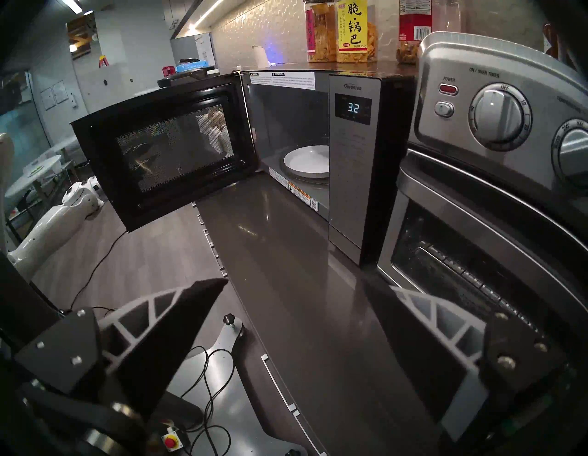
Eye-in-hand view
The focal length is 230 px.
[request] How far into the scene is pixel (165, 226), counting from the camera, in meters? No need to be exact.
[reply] 2.04 meters
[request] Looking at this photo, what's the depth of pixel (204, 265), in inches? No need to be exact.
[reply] 62 inches
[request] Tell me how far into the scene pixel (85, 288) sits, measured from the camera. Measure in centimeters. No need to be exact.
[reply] 151 centimeters
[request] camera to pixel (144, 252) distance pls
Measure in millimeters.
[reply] 1786 millimeters
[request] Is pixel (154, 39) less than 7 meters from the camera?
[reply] yes
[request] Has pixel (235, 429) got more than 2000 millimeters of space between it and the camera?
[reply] no
